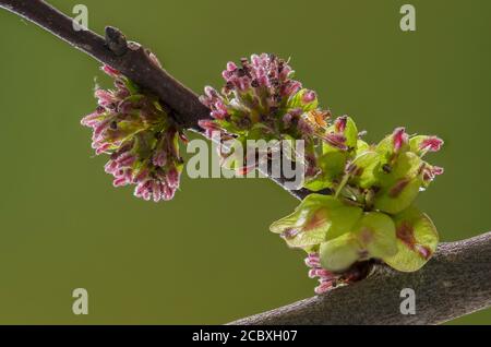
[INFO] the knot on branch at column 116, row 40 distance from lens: 11.2 cm
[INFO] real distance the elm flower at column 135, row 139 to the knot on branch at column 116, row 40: 1.1 cm
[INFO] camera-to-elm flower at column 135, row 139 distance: 11.5 cm
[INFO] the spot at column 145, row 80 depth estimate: 11.5 cm
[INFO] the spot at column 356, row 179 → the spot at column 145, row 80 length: 2.5 cm
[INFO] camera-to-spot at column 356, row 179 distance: 10.8 cm
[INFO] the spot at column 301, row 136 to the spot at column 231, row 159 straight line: 0.8 cm
